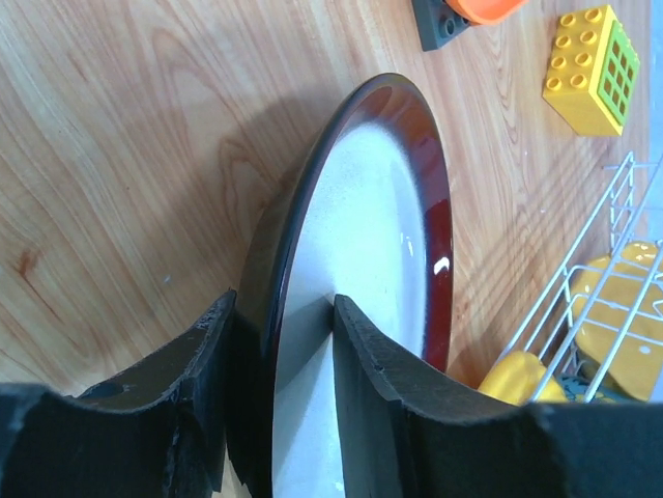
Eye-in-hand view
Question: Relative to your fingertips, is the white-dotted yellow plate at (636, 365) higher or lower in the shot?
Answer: lower

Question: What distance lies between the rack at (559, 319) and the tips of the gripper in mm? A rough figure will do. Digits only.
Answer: 384

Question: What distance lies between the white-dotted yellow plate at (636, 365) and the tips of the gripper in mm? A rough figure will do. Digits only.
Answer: 354

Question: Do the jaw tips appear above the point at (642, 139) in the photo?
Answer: no

